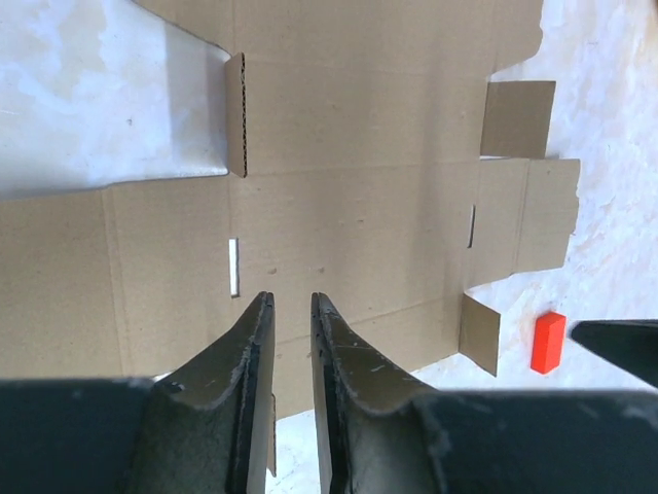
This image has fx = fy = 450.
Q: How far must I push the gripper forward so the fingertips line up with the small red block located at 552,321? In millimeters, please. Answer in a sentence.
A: The approach depth from the fingertips to the small red block located at 552,321 is about 115 millimeters.
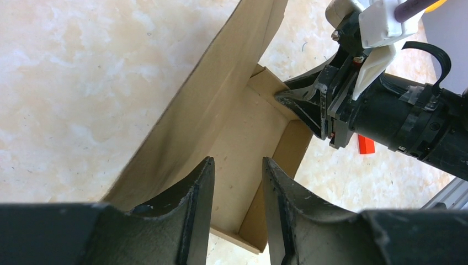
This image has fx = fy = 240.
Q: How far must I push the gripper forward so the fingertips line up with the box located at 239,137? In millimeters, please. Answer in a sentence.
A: The approach depth from the fingertips to the box located at 239,137 is about 107 millimeters.
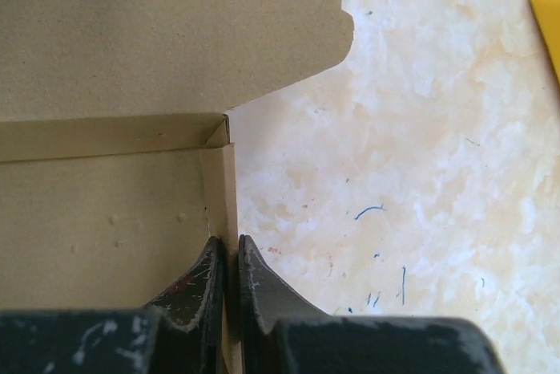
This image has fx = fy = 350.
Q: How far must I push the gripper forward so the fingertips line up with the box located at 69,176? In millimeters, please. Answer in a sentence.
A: The approach depth from the fingertips to the box located at 69,176 is about 23 millimeters.
